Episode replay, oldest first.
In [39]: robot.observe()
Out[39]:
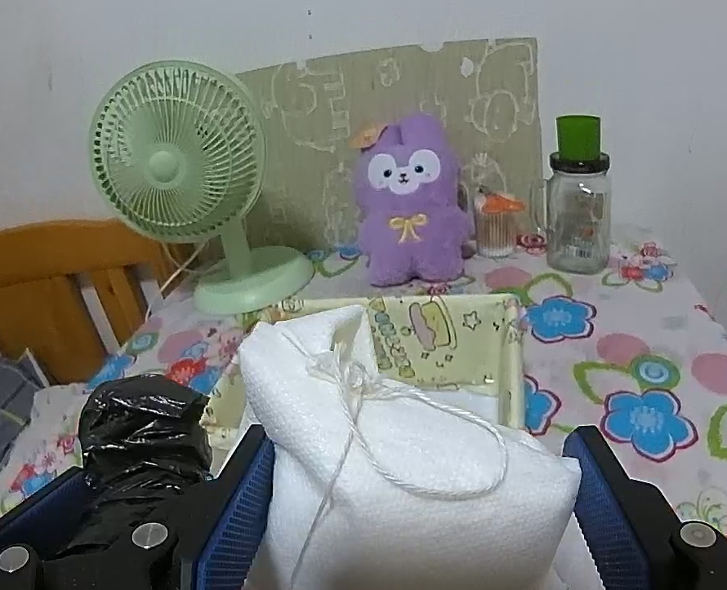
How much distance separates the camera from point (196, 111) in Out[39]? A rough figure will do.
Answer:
47 cm
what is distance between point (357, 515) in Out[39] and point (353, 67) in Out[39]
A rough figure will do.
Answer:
65 cm
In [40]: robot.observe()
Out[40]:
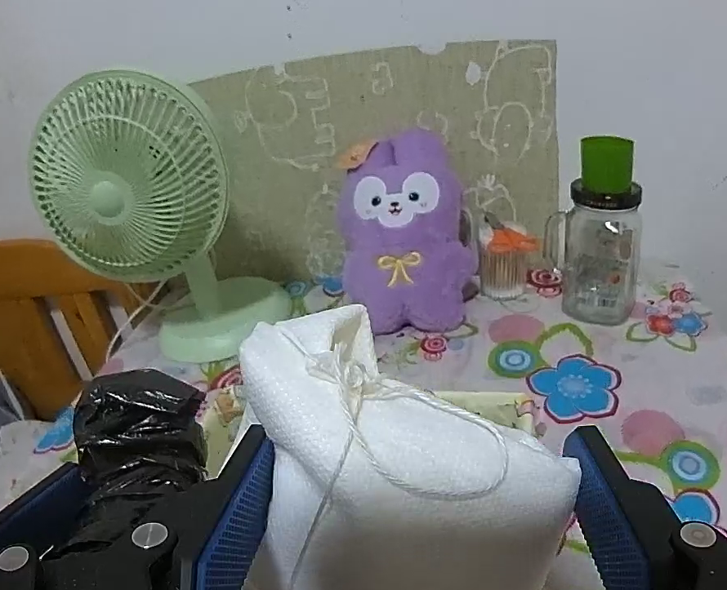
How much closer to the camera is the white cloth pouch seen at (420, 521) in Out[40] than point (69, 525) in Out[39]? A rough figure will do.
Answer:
4 cm
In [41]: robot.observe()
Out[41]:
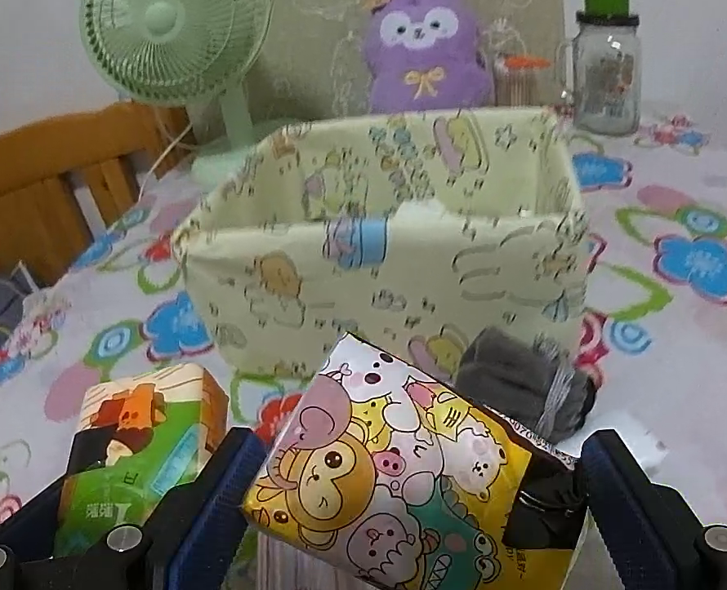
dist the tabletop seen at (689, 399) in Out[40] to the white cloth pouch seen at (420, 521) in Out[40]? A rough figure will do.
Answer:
38 cm
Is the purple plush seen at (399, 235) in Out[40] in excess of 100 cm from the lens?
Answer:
no
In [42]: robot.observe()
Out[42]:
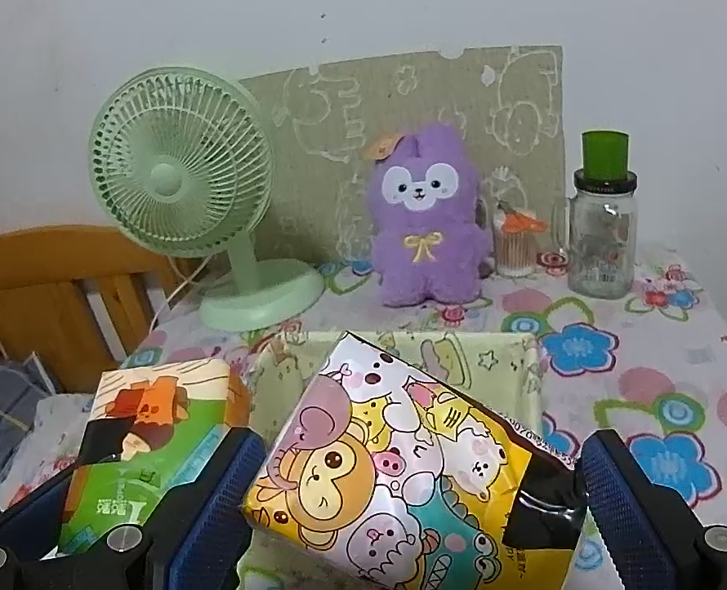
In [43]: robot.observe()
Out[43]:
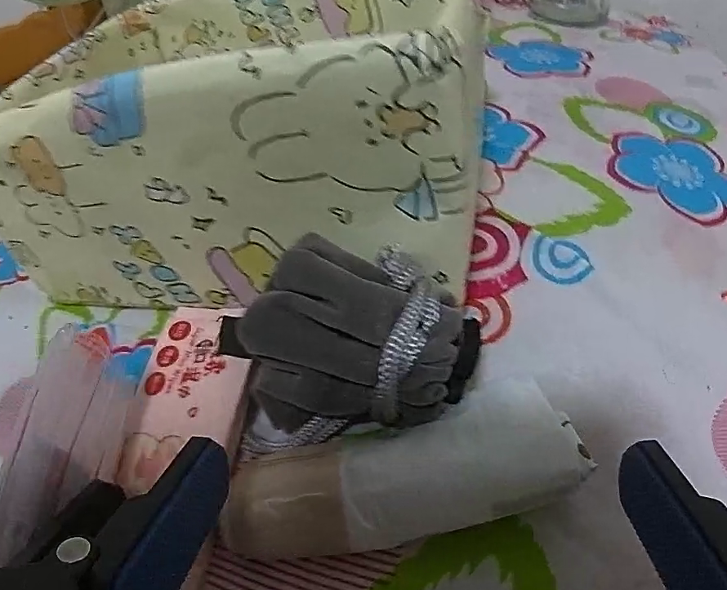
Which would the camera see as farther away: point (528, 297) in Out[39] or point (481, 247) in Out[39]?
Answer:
point (481, 247) in Out[39]
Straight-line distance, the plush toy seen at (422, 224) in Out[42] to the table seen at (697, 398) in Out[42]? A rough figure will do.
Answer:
34 cm
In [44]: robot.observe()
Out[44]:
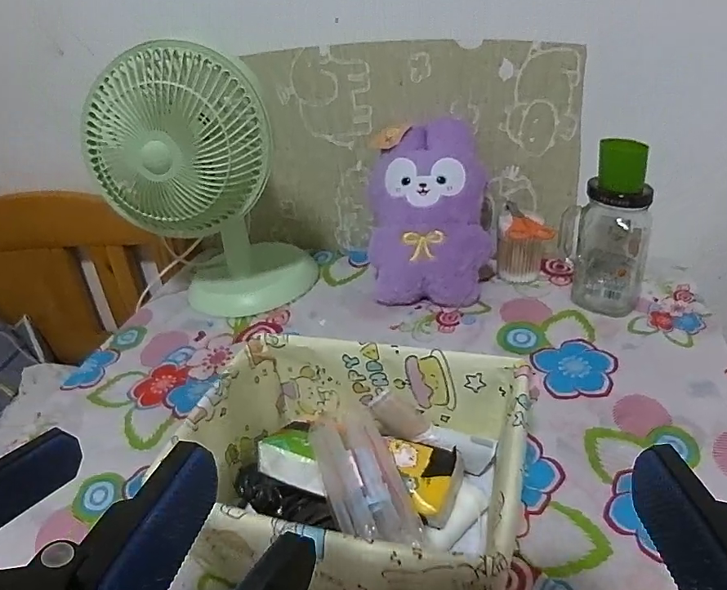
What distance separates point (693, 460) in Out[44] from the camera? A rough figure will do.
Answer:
31 cm
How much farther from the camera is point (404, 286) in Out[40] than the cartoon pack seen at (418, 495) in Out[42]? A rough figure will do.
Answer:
40 cm
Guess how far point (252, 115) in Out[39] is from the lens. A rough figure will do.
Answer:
50 cm
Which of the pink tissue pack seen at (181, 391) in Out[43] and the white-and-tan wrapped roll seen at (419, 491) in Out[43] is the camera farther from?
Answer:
the pink tissue pack
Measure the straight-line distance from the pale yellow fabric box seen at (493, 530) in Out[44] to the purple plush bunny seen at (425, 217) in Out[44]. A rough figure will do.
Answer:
37 cm
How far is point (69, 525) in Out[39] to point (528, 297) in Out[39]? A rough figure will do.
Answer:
50 cm
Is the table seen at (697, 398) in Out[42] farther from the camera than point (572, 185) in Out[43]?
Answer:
yes
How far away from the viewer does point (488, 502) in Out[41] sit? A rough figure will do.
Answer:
10 cm
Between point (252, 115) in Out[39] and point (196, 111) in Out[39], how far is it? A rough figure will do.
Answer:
6 cm
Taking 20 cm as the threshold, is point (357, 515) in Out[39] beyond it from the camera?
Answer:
no
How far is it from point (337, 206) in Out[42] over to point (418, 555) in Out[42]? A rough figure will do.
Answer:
64 cm
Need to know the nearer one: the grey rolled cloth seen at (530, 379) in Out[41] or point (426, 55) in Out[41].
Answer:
the grey rolled cloth seen at (530, 379) in Out[41]
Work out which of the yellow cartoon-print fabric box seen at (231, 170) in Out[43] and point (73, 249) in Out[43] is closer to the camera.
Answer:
the yellow cartoon-print fabric box seen at (231, 170) in Out[43]
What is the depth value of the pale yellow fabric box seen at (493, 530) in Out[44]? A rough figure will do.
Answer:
21 cm
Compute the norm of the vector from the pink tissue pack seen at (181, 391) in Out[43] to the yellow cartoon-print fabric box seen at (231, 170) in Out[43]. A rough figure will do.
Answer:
7 cm
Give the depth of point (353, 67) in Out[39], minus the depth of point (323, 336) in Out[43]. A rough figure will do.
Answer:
51 cm
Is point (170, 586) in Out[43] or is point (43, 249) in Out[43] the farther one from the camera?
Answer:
point (43, 249) in Out[43]
